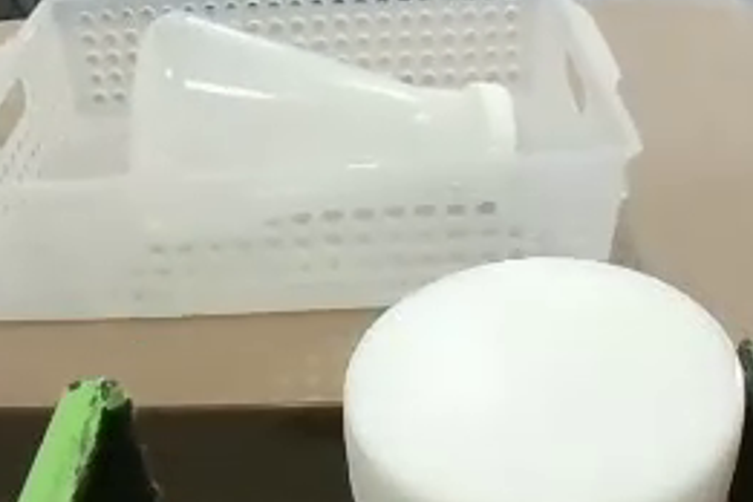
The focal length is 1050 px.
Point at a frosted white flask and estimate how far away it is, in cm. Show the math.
Location: (223, 99)
Edge pixels: (134, 92), (506, 92)
Size in pixels = 506 - 134 = 372 px
Physical size ≈ 16.4 cm
Distance from the camera = focal length × physical size / size in pixels = 1050 × 16.4 / 372 = 46.3 cm
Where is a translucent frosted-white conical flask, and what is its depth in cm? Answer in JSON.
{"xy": [543, 411], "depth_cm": 11.5}
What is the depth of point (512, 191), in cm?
38.9
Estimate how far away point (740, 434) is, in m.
0.116
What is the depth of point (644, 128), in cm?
55.6
